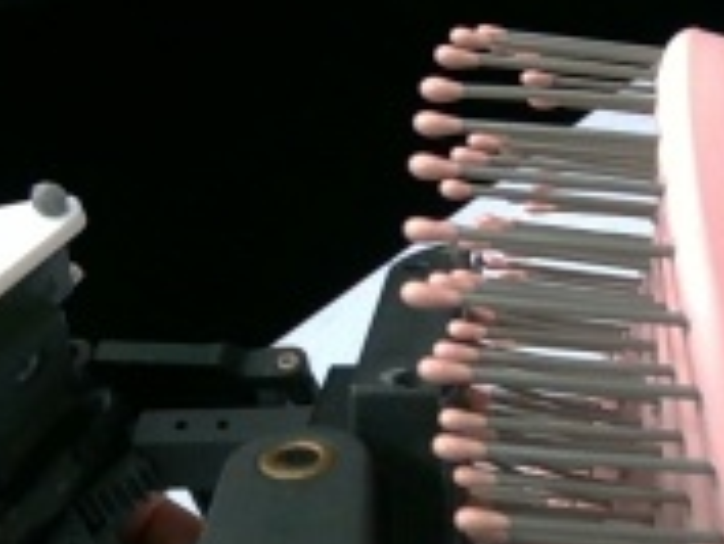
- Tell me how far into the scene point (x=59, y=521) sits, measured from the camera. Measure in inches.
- 8.4 in
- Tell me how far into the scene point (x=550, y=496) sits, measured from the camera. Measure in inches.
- 3.0 in
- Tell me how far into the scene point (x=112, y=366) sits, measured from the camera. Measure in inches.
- 9.1 in
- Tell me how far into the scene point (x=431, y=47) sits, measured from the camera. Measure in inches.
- 42.1 in
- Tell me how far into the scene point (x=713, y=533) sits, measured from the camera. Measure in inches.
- 2.6 in
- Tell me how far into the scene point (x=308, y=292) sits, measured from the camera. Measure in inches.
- 43.7 in
